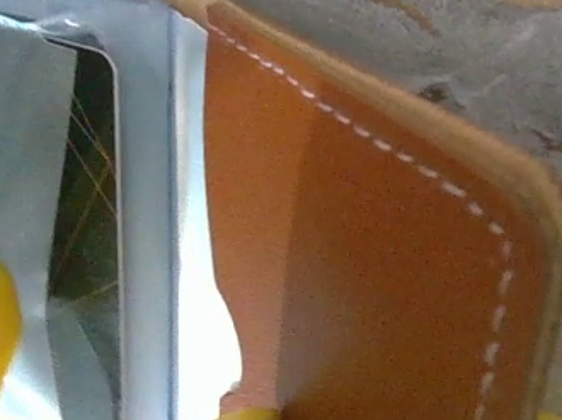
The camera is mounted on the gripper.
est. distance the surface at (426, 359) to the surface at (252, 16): 2.2 in
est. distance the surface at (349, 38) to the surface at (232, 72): 0.7 in
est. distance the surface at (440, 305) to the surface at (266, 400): 1.7 in
